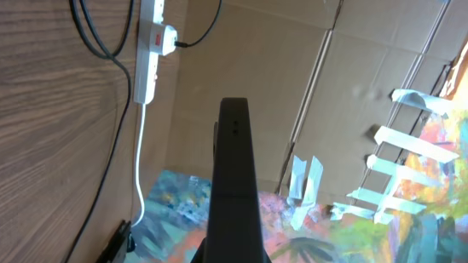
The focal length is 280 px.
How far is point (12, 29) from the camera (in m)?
0.22
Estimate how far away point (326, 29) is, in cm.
86.3
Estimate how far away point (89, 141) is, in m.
0.39
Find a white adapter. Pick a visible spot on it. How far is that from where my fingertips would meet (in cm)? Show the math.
Where the fingertips would meet: at (234, 251), depth ≈ 9.5 cm
White adapter: at (157, 34), depth ≈ 46.8 cm
Forward = object depth - fingertip depth = 46.8 - 9.5 = 37.3 cm
Right of the fingertips ≈ -13.4 cm
Down from the fingertips ≈ -23.6 cm
Straight-line distance = √(forward² + right² + down²) = √(37.3² + (-13.4)² + (-23.6)²) = 46.1 cm
